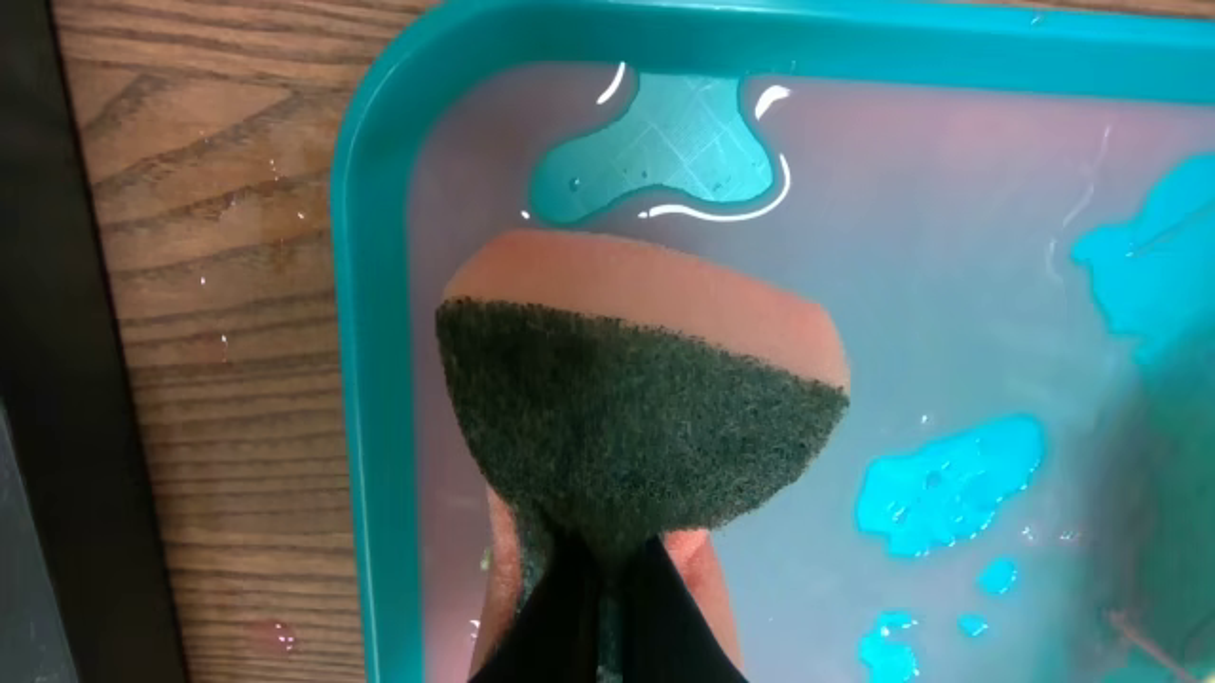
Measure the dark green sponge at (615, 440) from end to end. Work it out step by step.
True size ≈ 4.8 cm
Endpoints: (451, 394), (782, 488)
Size in pixels = √((782 - 451)² + (488 - 394)²) = 344 px
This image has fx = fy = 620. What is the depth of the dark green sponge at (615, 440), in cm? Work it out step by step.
Depth = focal length × true size / size in pixels = 620 × 4.8 / 344 = 8.7 cm
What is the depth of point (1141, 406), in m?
0.181
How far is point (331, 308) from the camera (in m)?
0.157
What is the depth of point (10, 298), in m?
0.121
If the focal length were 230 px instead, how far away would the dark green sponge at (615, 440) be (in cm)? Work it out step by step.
Depth = focal length × true size / size in pixels = 230 × 4.8 / 344 = 3.2 cm
